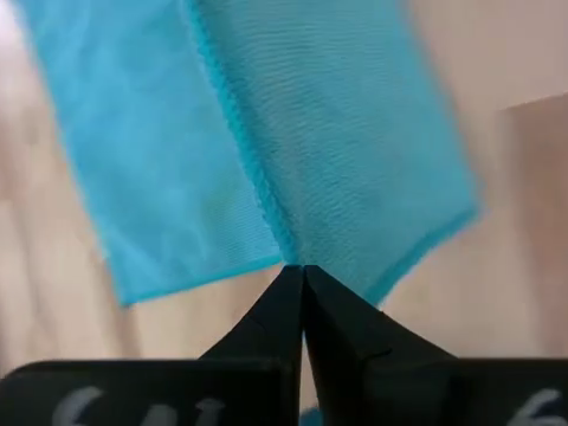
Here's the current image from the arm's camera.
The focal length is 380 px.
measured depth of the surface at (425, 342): 65 mm.
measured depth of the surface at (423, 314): 207 mm.
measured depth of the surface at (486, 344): 196 mm.
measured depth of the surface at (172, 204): 267 mm.
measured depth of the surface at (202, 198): 256 mm.
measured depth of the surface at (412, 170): 181 mm.
